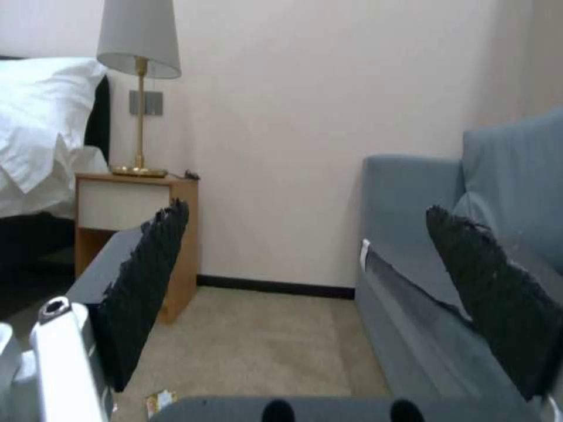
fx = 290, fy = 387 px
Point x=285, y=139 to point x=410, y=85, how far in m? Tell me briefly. Somewhere around 0.66 m.
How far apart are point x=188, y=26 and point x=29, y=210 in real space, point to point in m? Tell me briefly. ~0.95 m
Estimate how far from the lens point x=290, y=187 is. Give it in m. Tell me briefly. 1.50 m from the camera.
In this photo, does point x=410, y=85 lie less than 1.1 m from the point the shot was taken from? no
